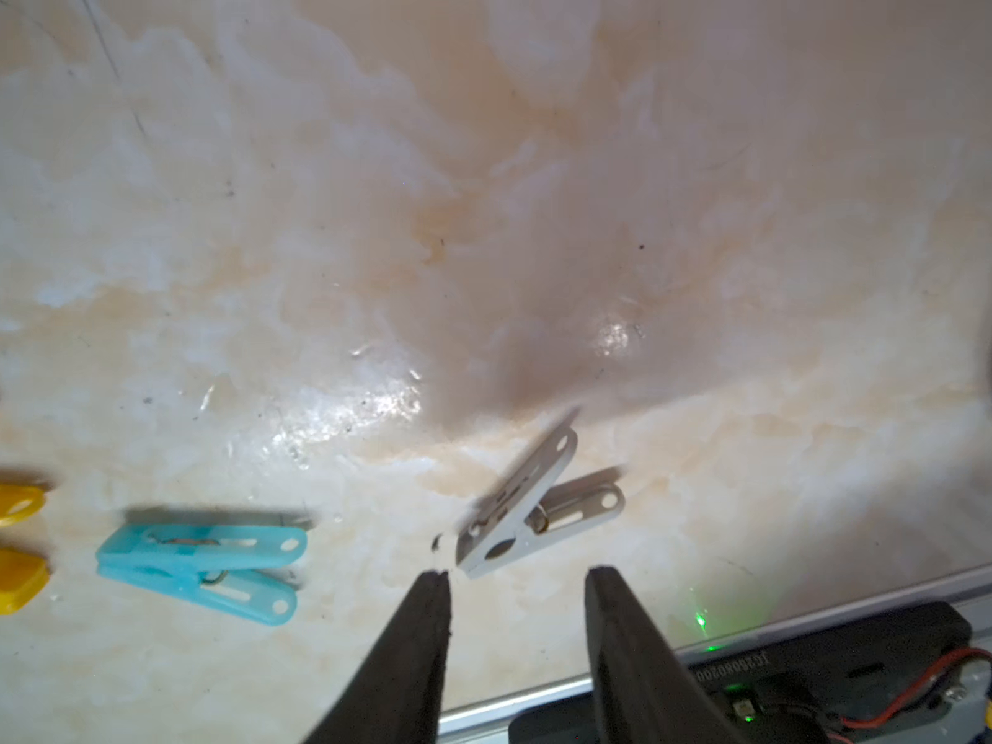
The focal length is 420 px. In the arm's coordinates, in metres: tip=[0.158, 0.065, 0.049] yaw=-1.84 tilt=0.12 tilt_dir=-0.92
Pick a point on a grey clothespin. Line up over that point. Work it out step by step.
Grey clothespin: at (526, 509)
Going straight down, the gripper lands at: (502, 496)
Gap right in the image ≈ 0.007 m
Gap up in the image ≈ -0.001 m
Image right, in the arm's axes = (cos(yaw), sin(yaw)) = (cos(-1.84), sin(-1.84)) = (-0.266, -0.964)
Image up, in the arm's axes = (-sin(yaw), cos(yaw)) = (0.964, -0.266)
Move = gap right × image right + gap up × image up = 0.007 × (-0.266, -0.964) + (-0.001) × (0.964, -0.266) = (-0.003, -0.006) m
Target = tip + move = (0.158, 0.065) + (-0.003, -0.006) = (0.155, 0.059) m
Length of the move = √((-0.003)² + (-0.006)²) = 0.007 m
Lined up already (within 0.02 m)? 0.007 < 0.02, so yes
